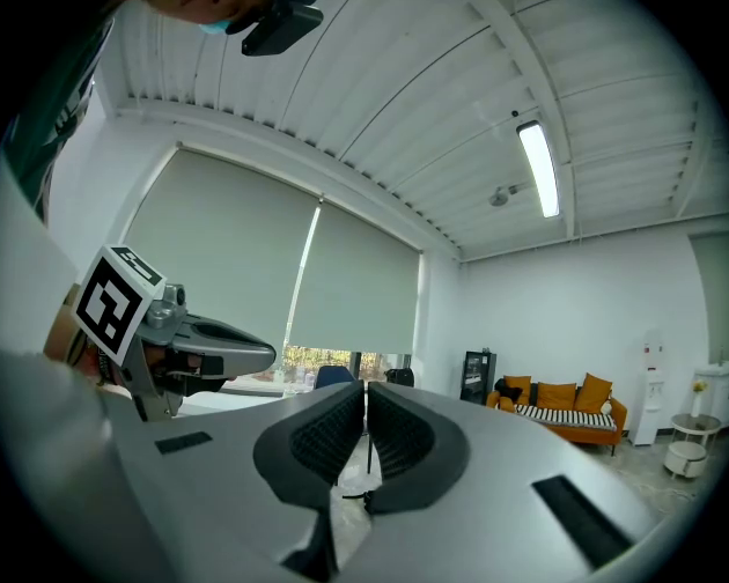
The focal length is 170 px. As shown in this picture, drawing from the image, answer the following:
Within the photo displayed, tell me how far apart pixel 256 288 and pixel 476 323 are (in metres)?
3.720

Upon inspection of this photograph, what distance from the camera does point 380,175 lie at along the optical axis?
6.858 feet

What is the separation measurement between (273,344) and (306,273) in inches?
33.07

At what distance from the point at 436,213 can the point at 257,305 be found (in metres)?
2.870

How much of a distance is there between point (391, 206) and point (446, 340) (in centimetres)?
253.4

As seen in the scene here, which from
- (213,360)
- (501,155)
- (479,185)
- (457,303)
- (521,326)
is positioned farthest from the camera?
(457,303)

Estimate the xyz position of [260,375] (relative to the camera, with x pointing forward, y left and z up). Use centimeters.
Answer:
(163.0, 112.7, -91.0)

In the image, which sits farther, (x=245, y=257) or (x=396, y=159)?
(x=396, y=159)

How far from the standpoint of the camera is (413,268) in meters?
3.055

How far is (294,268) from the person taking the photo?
6.071ft

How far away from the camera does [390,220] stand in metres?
2.571

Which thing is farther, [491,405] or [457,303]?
[457,303]

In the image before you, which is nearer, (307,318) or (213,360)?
(213,360)

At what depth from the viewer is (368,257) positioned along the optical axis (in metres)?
2.473

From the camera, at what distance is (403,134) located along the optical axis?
147.3cm

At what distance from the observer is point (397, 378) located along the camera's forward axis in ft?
7.840

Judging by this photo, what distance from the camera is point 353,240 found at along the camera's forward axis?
236.3 centimetres

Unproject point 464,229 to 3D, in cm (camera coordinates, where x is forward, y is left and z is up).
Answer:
(286.8, -183.5, 114.3)

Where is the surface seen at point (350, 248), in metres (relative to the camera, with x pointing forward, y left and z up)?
(2.311, 0.194, 0.584)

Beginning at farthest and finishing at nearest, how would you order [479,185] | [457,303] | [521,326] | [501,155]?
[457,303] → [521,326] → [479,185] → [501,155]

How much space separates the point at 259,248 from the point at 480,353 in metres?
3.494

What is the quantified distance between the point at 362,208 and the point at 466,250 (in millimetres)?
2571

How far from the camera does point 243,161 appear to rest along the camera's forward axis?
1525 mm
